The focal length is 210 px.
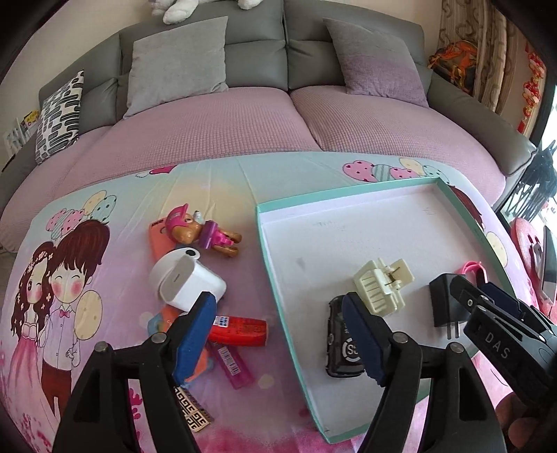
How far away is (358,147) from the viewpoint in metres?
0.400

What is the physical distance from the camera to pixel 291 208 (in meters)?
0.233

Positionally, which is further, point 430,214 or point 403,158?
point 403,158

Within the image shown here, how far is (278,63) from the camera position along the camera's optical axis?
0.643 meters

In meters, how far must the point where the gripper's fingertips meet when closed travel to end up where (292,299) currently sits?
0.065

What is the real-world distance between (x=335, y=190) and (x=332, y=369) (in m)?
0.183

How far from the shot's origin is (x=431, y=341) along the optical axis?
155mm

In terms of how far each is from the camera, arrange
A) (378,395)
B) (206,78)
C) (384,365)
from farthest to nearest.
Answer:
(206,78), (378,395), (384,365)

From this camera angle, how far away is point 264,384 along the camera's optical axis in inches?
5.88

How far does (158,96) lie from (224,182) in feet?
1.907

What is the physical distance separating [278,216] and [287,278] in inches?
2.84

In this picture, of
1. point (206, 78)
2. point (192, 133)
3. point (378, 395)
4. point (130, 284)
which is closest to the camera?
point (378, 395)

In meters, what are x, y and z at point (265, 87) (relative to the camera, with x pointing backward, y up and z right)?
(-0.661, 0.575, -0.047)

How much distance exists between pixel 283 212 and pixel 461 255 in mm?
246

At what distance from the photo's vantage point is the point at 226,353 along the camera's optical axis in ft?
0.521

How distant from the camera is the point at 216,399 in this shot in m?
0.140

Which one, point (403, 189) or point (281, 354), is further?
point (403, 189)

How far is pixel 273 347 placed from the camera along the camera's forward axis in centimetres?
16.9

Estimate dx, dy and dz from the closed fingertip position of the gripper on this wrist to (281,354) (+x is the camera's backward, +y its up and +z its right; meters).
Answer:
(-0.034, -0.063, 0.004)

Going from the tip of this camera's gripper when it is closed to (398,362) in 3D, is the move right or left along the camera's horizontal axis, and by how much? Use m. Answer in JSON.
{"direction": "right", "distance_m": 0.043}

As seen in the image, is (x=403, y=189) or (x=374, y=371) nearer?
(x=374, y=371)

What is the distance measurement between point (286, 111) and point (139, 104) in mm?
532

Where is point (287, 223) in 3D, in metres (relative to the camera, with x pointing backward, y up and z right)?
(-0.240, 0.018, 0.011)

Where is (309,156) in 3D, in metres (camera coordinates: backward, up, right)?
(-0.327, 0.136, 0.052)

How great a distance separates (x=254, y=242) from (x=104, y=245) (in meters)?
0.213

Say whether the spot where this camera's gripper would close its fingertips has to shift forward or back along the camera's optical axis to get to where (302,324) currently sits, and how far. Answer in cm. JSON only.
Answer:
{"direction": "forward", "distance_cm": 4.6}

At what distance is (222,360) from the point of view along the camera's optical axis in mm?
155
